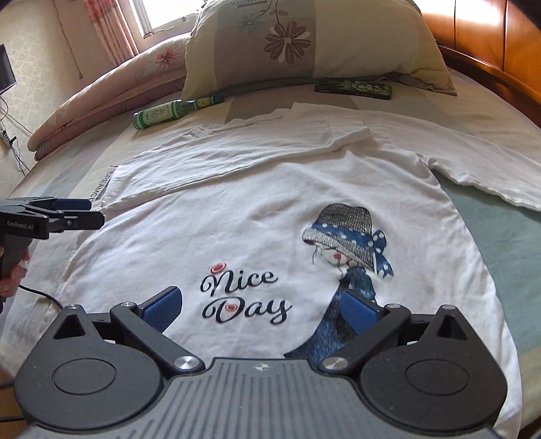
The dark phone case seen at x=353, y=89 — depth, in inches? I'd say 16.7 inches.
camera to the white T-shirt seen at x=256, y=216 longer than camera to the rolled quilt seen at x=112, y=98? no
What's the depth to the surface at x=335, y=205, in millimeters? 225 millimeters, roughly.
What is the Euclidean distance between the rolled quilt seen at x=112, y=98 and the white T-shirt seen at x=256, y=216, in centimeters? I'd say 95.3 centimeters.
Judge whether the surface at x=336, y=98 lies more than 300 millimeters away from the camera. yes
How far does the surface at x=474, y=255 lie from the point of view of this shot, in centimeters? 15.5 centimeters from the camera.
